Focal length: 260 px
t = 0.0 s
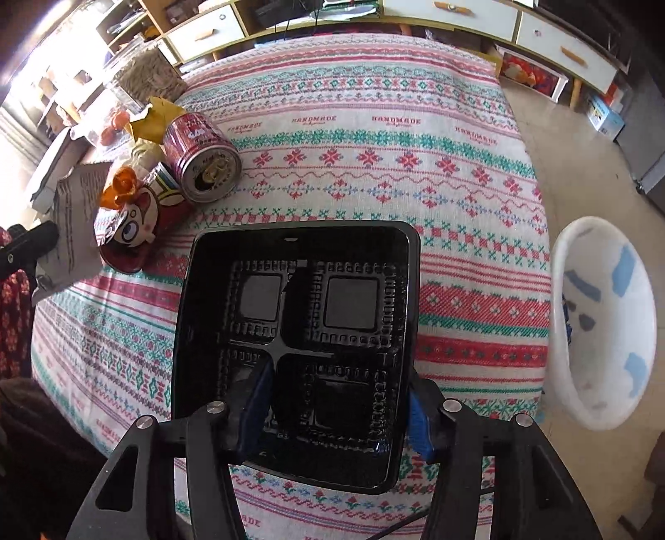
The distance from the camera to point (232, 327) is 128 millimetres.
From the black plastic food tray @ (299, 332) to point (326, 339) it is 13 millimetres.
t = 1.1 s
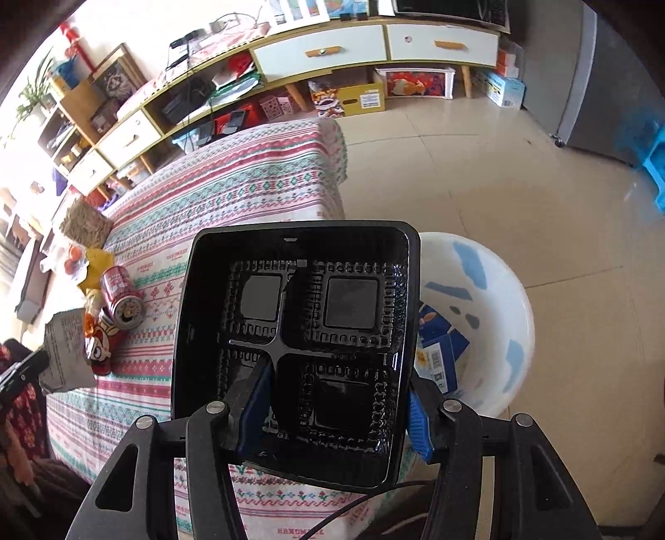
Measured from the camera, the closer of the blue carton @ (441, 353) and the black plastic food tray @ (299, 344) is the black plastic food tray.
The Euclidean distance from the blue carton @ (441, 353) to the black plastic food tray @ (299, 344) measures 251 millimetres.
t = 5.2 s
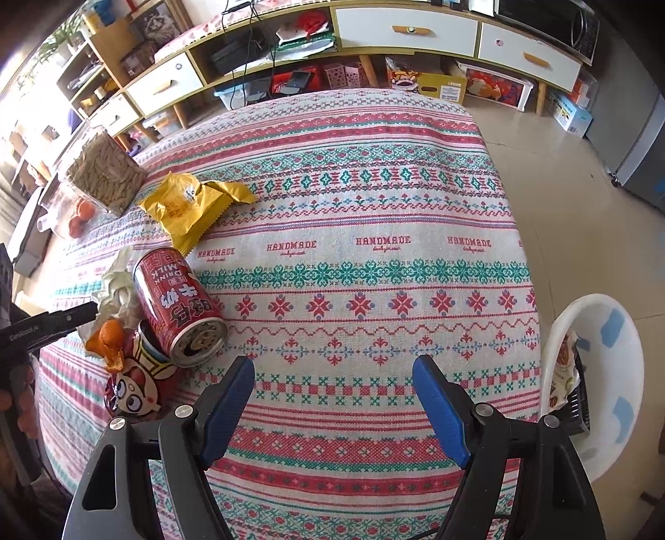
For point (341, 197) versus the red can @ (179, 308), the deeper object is point (341, 197).
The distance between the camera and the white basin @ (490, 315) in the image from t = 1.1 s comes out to 259 millimetres.
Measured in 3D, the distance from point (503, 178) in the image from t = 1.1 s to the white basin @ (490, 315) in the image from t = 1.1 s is 620 millimetres.
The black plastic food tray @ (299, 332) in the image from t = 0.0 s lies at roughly 118 millimetres from the camera.
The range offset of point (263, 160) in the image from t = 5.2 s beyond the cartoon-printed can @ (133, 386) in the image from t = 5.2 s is 103 millimetres.
